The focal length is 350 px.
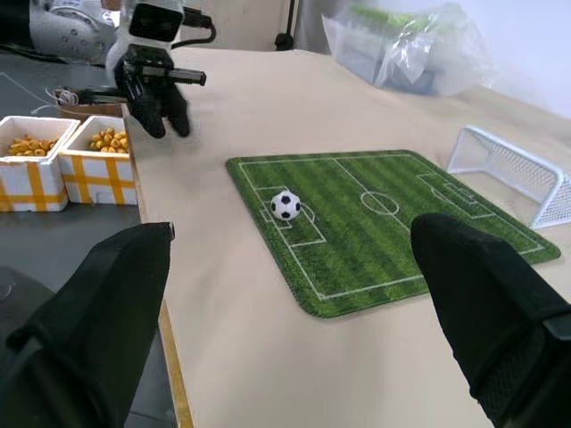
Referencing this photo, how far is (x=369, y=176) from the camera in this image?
1.163 feet

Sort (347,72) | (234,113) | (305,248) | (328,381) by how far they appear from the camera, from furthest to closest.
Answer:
(347,72) > (234,113) > (305,248) > (328,381)

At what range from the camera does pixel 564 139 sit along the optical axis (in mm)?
563

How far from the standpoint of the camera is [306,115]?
0.488 metres

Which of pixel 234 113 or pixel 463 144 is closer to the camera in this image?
pixel 463 144

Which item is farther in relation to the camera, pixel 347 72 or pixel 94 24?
pixel 347 72

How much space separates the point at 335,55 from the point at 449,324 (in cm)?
85.8

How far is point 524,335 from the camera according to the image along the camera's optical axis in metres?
0.060

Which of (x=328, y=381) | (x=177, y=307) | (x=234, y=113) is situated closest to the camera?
(x=328, y=381)

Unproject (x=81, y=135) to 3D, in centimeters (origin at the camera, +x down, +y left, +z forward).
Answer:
(-33.9, 87.1, 152.0)

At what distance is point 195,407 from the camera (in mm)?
150

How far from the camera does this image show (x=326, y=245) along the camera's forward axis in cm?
25.2

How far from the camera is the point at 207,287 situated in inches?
8.15

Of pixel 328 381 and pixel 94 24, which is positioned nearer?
pixel 328 381

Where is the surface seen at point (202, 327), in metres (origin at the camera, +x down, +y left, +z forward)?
(0.060, 0.041, 0.184)

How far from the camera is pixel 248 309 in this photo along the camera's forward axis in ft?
0.647

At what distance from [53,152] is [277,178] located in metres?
1.411

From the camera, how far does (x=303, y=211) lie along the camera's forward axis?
28.4cm

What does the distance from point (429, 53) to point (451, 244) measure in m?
0.646

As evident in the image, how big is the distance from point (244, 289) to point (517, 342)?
0.533 ft

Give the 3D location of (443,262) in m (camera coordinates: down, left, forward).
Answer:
(0.012, -0.039, 0.084)

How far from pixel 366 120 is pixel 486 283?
1.534ft

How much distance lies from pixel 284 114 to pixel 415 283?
0.319 metres
